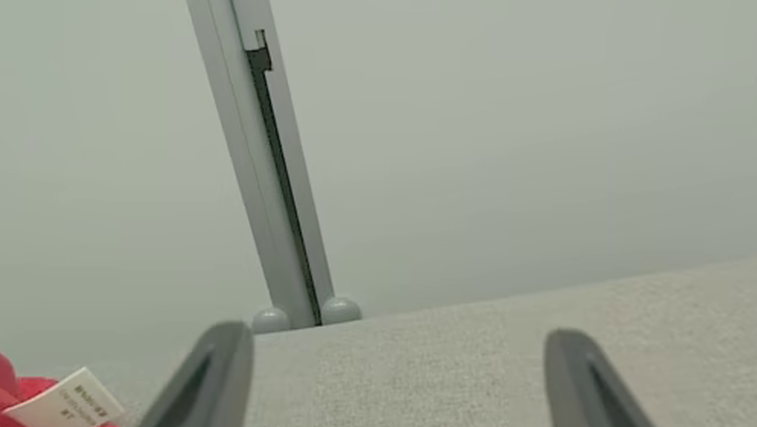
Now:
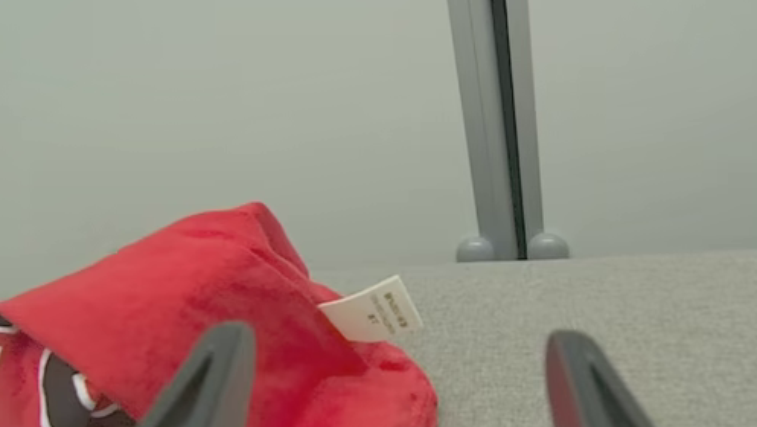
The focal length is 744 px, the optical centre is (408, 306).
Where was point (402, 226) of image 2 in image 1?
[196, 305]
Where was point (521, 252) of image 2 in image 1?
[316, 318]
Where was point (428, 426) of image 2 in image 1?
out of view
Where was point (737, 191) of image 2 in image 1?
[507, 242]
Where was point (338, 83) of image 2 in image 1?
[110, 169]
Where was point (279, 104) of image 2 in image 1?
[51, 194]
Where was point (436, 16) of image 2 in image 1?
[200, 98]
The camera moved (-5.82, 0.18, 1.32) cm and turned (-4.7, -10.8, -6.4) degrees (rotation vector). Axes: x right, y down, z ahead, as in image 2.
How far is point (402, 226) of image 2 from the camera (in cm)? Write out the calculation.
Match in image 1: (196, 305)
Lens distortion: small
With the camera's turn undone = (196, 305) rotated by (4.7, 10.8, 6.4) degrees = (345, 230)
Parallax in x = 345 - 402 = -57 px
Pixels from centre = 345 - 408 = -63 px
Depth = (focal length × move right - pixels from centre × move ahead) / parallax = (744 × (-5.82) - (-63) × 1.32) / (-57) = (-4330.08 - (-83.16)) / (-57) = -4246.92 / (-57) = 74.5 cm
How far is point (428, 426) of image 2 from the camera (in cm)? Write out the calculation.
Match in image 1: out of view, so can't triangulate
Depth by eye ≈ 28.8 cm
